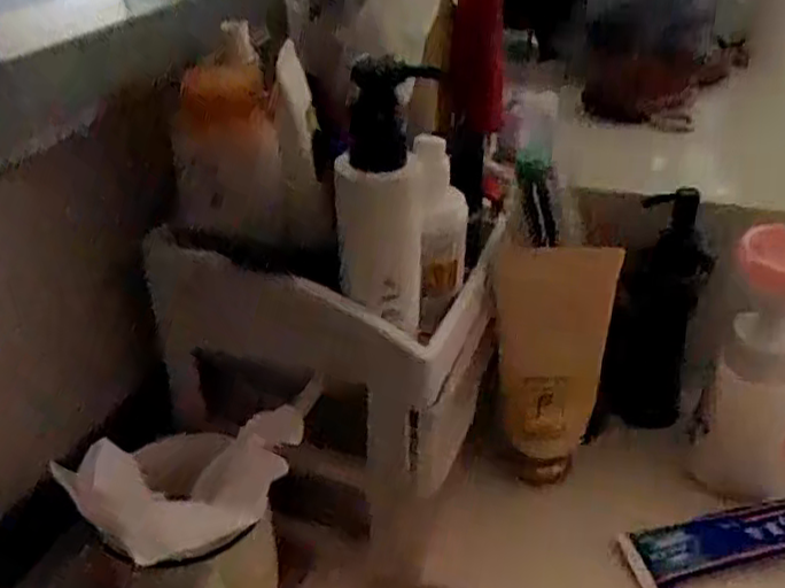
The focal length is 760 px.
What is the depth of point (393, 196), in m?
0.360
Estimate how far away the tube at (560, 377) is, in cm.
48.6
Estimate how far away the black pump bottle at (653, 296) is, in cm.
57.7
